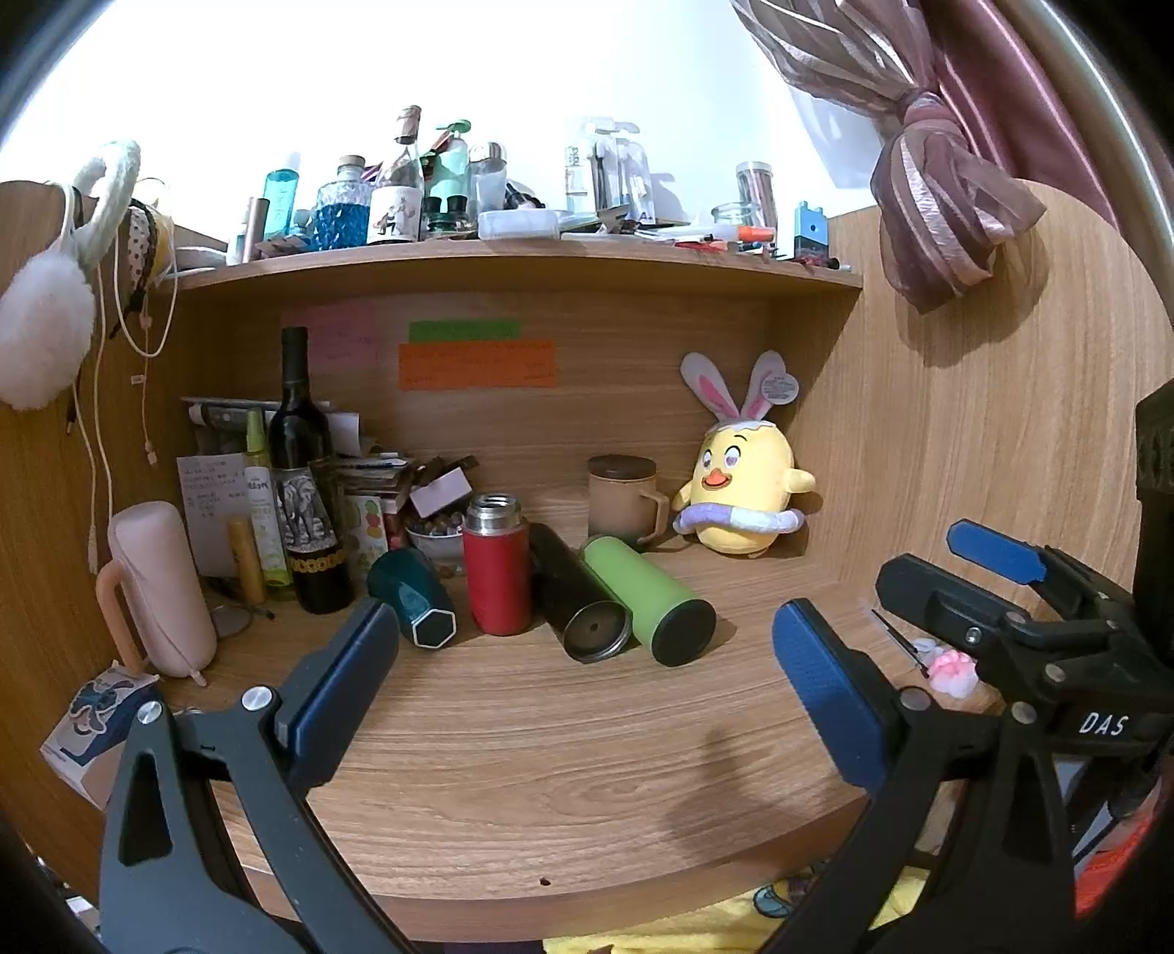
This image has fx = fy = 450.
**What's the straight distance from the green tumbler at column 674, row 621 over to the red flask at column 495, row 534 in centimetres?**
16.8

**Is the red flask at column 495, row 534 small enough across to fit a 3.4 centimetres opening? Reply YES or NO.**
NO.

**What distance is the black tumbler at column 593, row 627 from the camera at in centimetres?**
37.3

